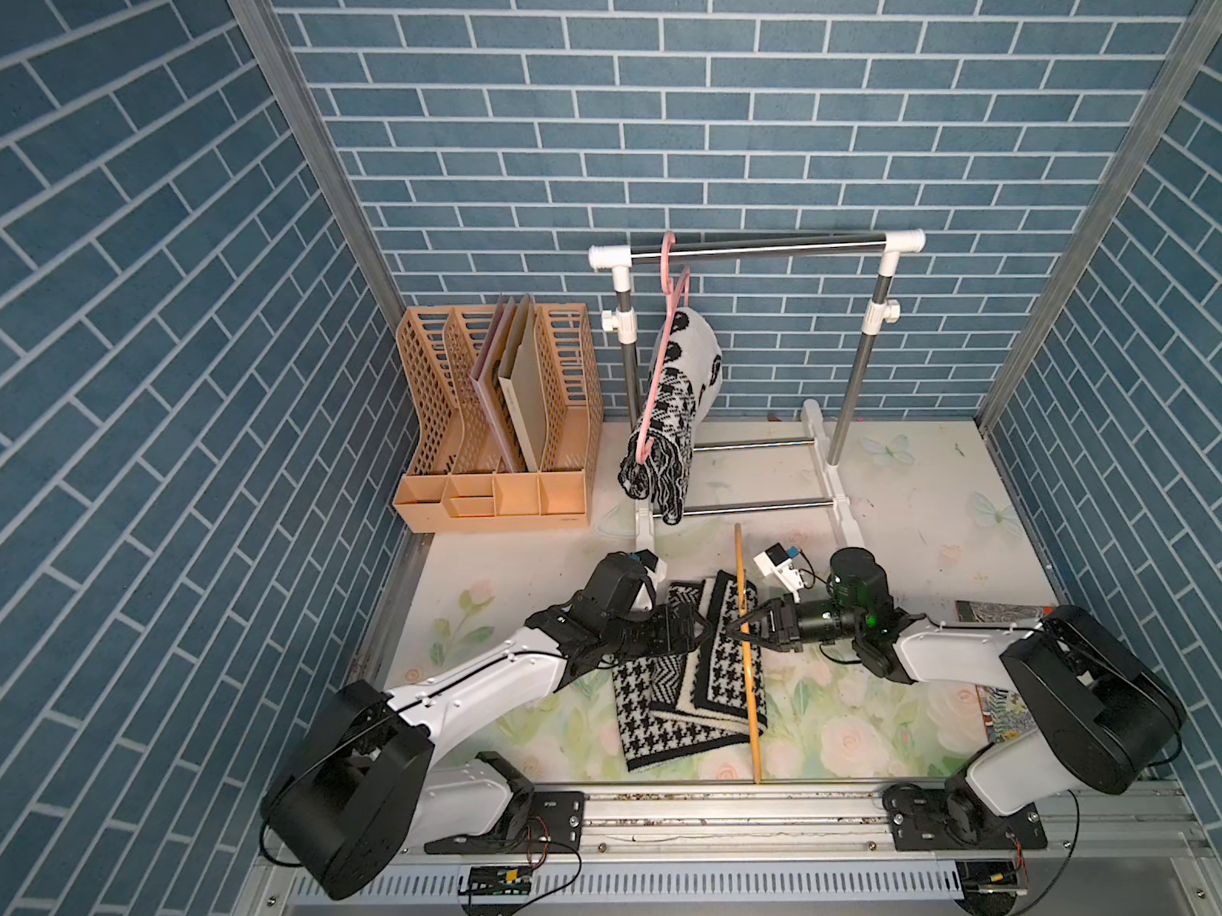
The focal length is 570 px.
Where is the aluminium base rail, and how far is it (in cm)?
(1104, 858), 74.4 cm
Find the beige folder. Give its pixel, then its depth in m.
(522, 387), 0.894 m
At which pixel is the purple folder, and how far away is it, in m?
(495, 401), 0.919 m
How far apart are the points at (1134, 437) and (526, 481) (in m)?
0.99
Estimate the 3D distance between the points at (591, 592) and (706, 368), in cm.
43.7
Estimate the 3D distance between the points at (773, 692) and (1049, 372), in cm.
78.7
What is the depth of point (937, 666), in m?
0.62
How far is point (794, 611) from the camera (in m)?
0.75
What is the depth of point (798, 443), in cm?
116.6
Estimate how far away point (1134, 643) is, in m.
0.85
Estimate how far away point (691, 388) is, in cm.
86.7
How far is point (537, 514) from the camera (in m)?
1.02
